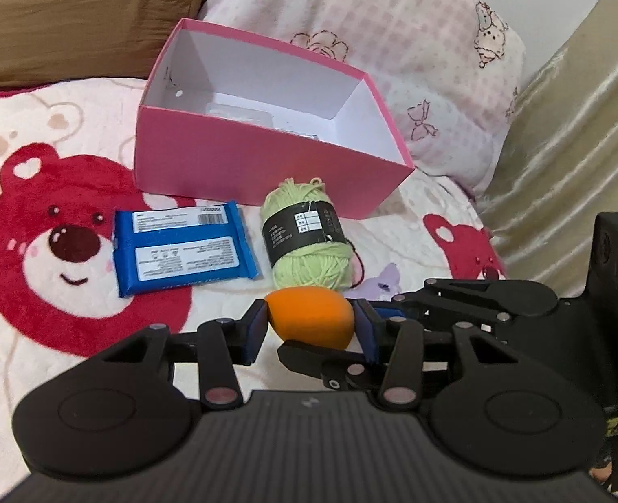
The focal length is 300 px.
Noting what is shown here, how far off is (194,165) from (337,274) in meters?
0.16

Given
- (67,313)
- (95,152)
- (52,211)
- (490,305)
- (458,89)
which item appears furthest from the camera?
(458,89)

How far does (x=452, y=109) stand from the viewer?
46.9cm

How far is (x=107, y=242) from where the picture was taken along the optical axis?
231mm

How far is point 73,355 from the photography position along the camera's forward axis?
0.17 metres

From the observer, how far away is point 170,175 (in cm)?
26.2

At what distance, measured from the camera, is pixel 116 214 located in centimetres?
23.6

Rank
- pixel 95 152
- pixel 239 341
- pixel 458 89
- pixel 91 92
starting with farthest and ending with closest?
pixel 458 89 > pixel 91 92 > pixel 95 152 > pixel 239 341

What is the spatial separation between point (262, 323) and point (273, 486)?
3.96 inches

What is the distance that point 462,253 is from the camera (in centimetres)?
45.0

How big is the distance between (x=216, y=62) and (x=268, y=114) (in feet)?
0.37

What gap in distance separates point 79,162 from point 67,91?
5.51 inches

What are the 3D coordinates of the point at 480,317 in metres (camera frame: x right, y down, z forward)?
(0.088, 0.035, 0.138)

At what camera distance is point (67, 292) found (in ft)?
0.63

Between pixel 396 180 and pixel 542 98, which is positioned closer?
pixel 396 180

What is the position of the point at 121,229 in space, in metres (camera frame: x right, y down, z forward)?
(-0.166, -0.017, 0.232)

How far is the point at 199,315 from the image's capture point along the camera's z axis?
24.5 centimetres

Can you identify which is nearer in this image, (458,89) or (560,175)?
(458,89)

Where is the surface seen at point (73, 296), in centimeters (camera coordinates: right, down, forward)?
(-19.4, 4.0, 19.3)

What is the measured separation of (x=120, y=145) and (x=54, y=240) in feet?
0.45

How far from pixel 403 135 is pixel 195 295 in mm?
423

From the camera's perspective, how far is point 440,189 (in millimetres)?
539

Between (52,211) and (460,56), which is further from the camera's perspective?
(460,56)
